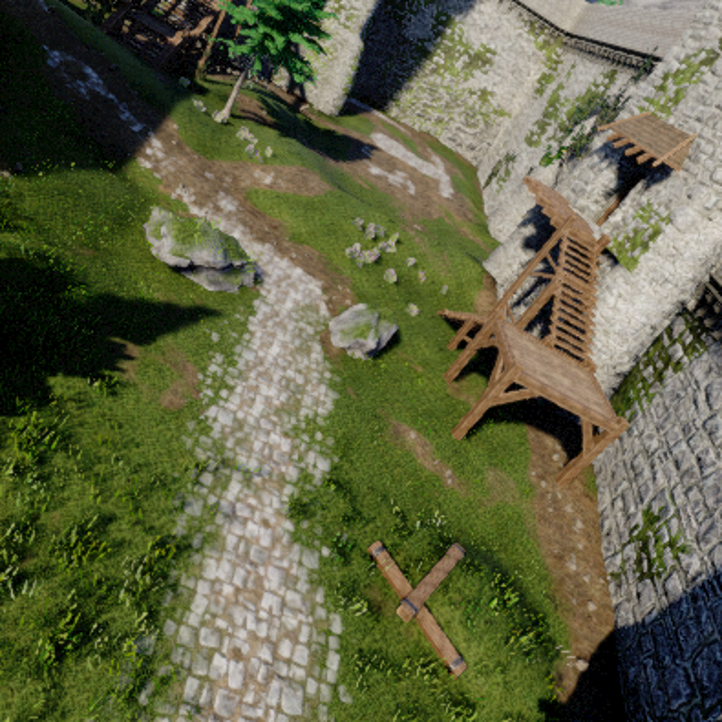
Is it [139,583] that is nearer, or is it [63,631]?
[63,631]

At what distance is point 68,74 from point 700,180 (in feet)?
76.2

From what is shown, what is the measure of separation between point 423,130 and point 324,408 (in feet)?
133

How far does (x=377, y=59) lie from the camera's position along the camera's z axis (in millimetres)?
47482

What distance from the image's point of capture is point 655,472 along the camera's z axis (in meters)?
18.5

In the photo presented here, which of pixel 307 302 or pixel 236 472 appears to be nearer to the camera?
pixel 236 472

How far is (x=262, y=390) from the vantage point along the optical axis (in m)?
16.3

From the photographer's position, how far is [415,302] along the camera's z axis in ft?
84.4

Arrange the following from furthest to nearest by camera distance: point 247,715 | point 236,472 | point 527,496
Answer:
point 527,496
point 236,472
point 247,715

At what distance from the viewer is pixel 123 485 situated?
11925mm

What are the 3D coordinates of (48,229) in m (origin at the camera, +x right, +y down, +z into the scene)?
(-8.48, -3.58, 15.06)

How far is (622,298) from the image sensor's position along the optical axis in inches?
845

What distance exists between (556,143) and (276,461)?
34.2 m

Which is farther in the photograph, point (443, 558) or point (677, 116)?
point (677, 116)

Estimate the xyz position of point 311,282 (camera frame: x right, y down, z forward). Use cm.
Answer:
(-195, -311, 2226)

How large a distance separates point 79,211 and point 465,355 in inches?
527

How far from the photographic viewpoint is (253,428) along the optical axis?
1503cm

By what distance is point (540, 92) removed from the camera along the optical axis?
4696 cm

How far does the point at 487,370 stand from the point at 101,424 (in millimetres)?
15168

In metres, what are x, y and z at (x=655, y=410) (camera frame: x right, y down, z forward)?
(9.74, 1.48, 20.47)

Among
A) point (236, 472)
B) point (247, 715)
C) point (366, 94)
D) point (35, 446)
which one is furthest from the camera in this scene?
point (366, 94)

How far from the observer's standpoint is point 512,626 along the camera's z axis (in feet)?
47.5

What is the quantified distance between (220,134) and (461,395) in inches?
661
